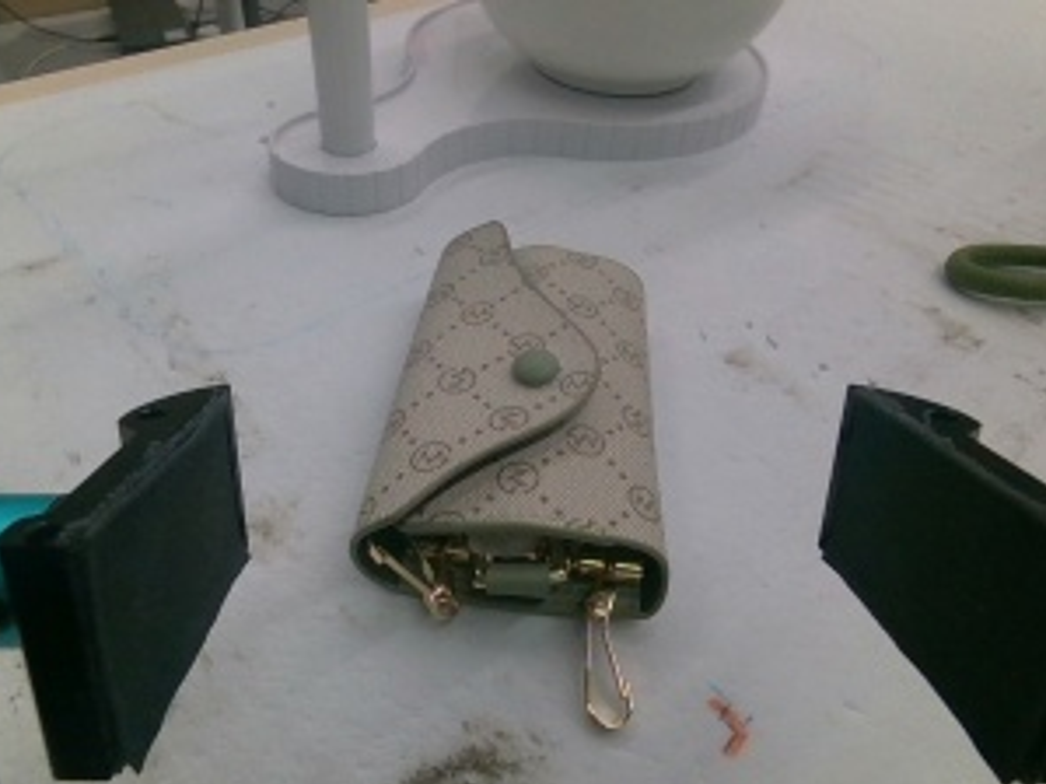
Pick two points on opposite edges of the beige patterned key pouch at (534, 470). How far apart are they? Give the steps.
True span ≈ 6.1 cm
Edges: (386, 426), (661, 508)
Apparent span = √((661 - 386)² + (508 - 426)²) = 287 px
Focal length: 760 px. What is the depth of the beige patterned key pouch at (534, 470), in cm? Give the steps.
Distance from the camera = focal length × true span / apparent span = 760 × 6.1 / 287 = 16.2 cm
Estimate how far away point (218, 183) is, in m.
0.285
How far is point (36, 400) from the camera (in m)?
0.202
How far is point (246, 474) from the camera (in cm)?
18.7
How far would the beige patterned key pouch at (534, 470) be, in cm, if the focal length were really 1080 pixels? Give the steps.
Distance from the camera = focal length × true span / apparent span = 1080 × 6.1 / 287 = 23.0 cm
